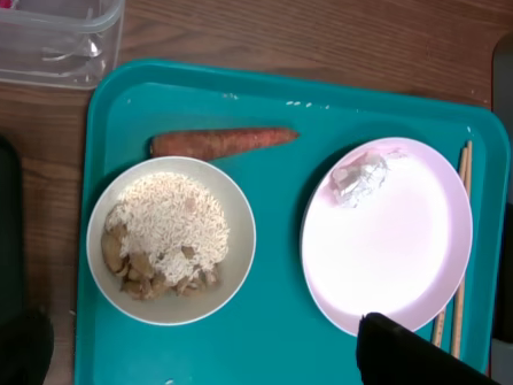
**Is the gripper located right or left of the tray at [265, 349] in the camera view?**
Left.

**Which horizontal direction in the frame should the gripper slide to line up with the pink plate at [385, 249]?**
Right.

**Which lateral side of the fingertips, as seen in the photo, is the bowl at [171, 310] on?**
Left.

**As seen in this image, should the gripper go up or down to move toward the tray at [265, 349]?**
Down.

**Hey, if I nudge the gripper 9 in forward, are the fingertips going to end up past the tray at [265, 349]? Write 1 for yes and 0 for no.**
1

**Relative to the photo, should the pink plate at [385, 249] be pushed down or up so it arrives at the tray at [265, 349]?**
Down.

